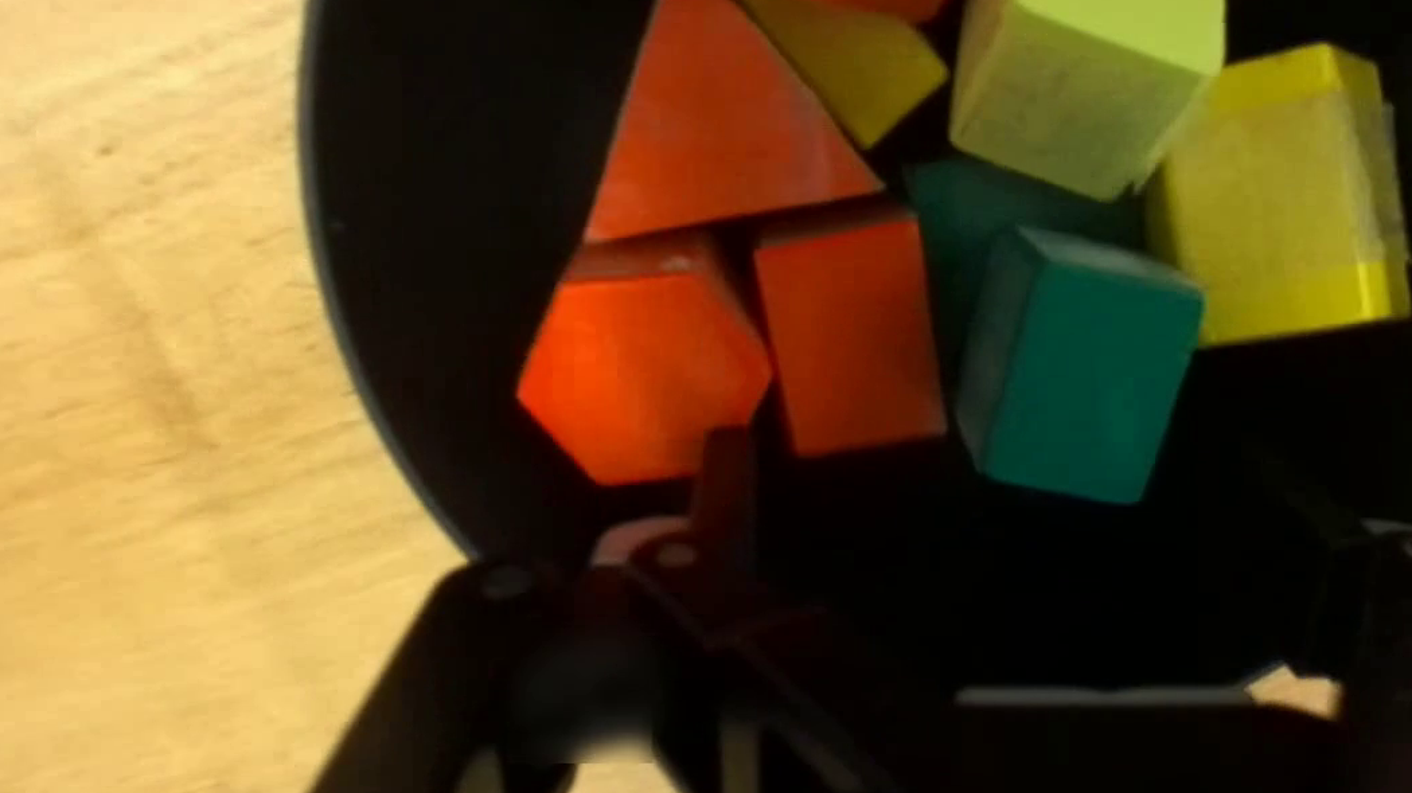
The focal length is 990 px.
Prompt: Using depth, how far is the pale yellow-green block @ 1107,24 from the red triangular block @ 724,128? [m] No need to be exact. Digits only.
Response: 0.06

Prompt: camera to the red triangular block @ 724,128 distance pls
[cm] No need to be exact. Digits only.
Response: 15

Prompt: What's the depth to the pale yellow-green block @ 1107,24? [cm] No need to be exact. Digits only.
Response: 12

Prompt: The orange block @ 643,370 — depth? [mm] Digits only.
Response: 151

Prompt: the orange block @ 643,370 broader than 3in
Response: nope

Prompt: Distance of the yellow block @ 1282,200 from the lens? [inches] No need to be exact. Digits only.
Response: 6

